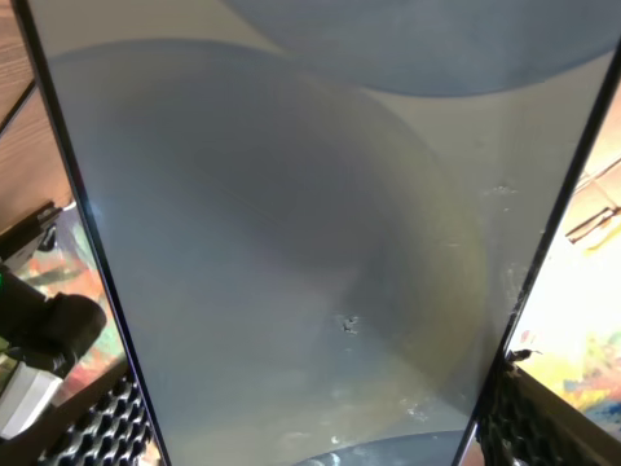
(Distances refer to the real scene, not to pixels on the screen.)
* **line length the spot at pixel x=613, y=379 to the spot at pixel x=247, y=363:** 1372 millimetres
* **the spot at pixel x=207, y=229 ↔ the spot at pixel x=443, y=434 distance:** 72 millimetres
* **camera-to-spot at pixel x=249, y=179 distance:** 63 millimetres
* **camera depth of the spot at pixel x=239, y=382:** 87 millimetres
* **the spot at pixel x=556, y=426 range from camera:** 69 millimetres
